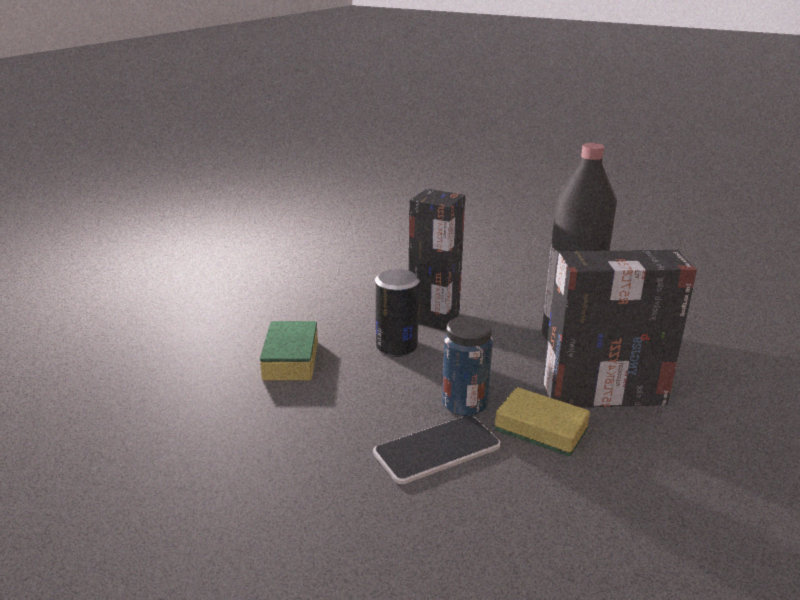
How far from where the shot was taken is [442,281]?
115.0 cm

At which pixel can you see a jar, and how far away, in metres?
[467,365], 0.939 metres

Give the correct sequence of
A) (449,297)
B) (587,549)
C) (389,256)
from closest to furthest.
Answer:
(587,549), (449,297), (389,256)

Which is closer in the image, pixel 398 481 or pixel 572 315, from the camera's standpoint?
pixel 398 481

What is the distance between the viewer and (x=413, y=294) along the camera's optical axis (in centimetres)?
107.4

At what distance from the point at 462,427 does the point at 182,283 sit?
65.2 cm

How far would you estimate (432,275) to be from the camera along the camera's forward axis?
1.154 meters

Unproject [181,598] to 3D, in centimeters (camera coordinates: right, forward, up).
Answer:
(-21.5, 71.5, -29.4)

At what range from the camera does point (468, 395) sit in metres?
0.960

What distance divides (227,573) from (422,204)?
1.968 feet

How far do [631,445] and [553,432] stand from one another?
0.110 meters

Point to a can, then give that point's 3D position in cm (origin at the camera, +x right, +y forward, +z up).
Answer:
(397, 312), at (-0.4, 107.6, -1.9)

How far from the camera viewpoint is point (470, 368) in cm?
94.1

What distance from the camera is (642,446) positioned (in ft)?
3.044

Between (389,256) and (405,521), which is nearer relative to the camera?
(405,521)

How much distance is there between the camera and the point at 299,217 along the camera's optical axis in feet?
5.386

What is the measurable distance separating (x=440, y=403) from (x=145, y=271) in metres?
0.688

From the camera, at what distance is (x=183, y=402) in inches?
39.62

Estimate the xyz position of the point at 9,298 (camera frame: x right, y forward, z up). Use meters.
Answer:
(-0.689, 1.280, 0.003)
